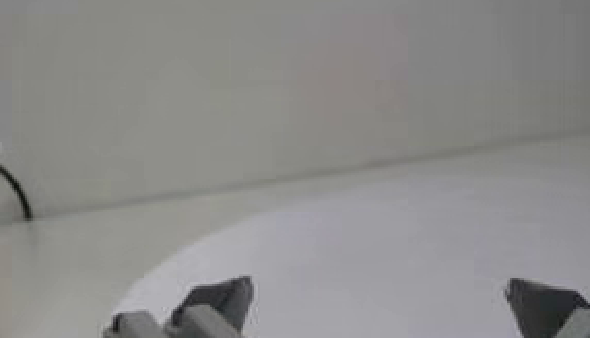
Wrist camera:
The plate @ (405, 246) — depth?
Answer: ~480 millimetres
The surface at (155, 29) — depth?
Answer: ~700 millimetres
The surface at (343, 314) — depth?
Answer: ~404 millimetres
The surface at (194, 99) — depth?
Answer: ~718 millimetres
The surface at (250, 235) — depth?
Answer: ~504 millimetres
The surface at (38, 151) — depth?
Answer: ~738 millimetres
